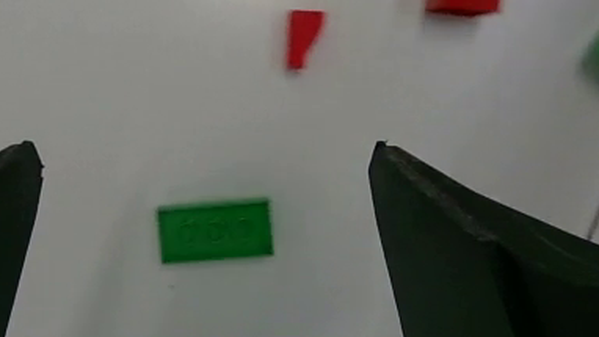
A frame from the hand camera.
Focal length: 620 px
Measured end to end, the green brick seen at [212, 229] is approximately 63 mm.
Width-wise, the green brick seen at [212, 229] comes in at 33 mm.
